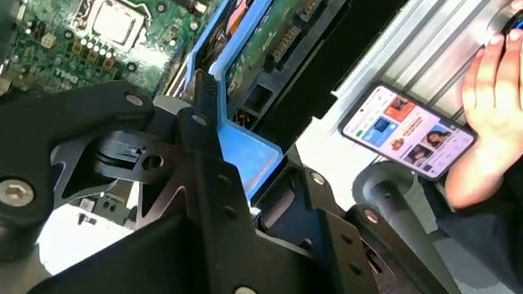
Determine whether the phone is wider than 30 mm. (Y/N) Y
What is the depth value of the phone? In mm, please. 472
